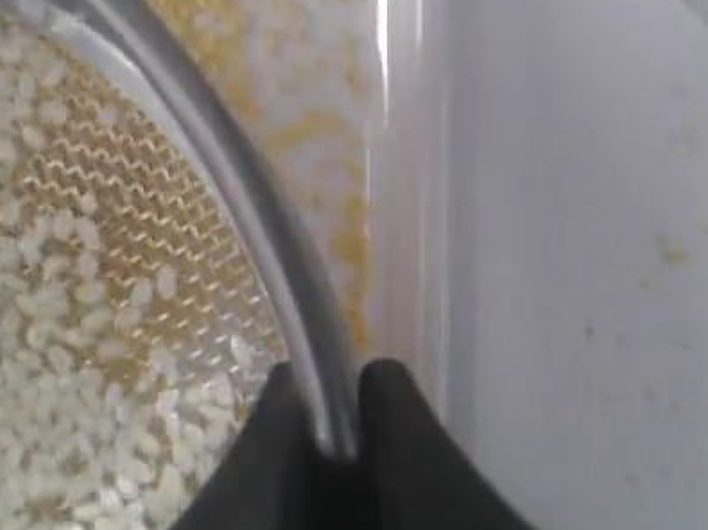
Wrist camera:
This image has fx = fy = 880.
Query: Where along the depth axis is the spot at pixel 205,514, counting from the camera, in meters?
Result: Roughly 0.085 meters.
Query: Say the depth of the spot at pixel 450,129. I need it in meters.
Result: 0.199 meters, roughly.
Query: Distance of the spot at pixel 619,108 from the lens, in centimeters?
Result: Roughly 19.7 centimeters from the viewpoint.
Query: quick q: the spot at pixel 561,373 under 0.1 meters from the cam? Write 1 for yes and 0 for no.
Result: 0
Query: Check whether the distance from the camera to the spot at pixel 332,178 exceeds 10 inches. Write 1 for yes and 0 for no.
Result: 0
